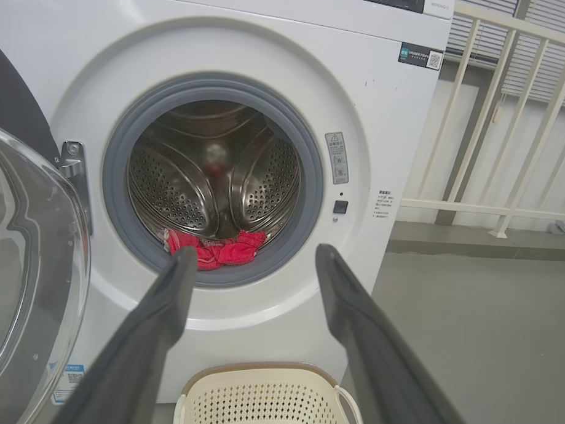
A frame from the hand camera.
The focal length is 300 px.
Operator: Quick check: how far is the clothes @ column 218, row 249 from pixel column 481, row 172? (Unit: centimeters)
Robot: around 167.7 cm
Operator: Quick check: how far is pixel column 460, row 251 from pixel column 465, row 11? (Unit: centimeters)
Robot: around 106.9 cm
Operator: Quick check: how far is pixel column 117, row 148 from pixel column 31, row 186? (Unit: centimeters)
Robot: around 15.8 cm
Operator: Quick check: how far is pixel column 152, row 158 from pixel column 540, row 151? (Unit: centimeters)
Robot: around 179.8 cm
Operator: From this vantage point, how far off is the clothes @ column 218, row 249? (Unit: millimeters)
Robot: around 555 mm
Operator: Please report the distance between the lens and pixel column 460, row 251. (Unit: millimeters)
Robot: around 1585 mm
